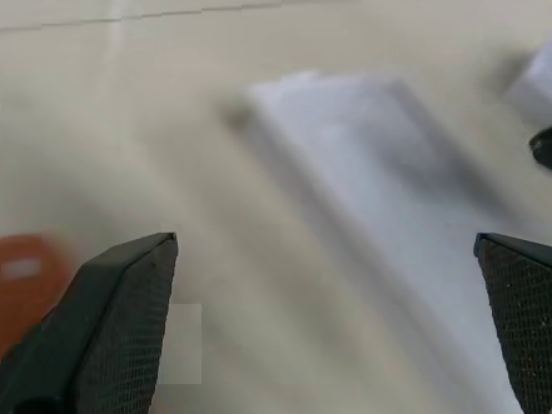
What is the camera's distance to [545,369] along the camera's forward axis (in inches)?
2.98

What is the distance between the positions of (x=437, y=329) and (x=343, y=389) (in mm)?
48

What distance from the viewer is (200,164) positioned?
194 millimetres

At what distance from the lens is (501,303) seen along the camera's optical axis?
0.092 meters

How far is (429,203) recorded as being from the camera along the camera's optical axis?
222 mm

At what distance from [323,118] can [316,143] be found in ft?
0.062

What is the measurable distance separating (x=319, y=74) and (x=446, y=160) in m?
0.078

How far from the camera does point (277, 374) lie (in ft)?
0.499

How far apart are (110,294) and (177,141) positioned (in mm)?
134

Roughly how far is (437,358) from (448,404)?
1.6 cm

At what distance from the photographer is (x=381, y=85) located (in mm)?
268

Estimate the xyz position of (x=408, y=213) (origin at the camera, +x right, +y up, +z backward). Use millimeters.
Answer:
(58, -3, -213)

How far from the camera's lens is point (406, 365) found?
16.8 cm

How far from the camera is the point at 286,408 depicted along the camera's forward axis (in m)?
0.146

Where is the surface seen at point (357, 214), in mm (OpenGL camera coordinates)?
(34, -3, -204)

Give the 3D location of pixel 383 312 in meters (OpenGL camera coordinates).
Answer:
(0.039, -0.038, -0.179)

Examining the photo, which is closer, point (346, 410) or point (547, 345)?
point (547, 345)

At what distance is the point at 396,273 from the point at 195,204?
3.19 inches

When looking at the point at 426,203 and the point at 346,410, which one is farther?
the point at 426,203

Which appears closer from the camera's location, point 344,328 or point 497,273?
point 497,273

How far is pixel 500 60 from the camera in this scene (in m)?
0.343

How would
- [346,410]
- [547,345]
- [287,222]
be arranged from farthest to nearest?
[287,222], [346,410], [547,345]

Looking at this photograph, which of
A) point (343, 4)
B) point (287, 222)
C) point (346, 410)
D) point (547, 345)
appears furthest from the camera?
point (343, 4)
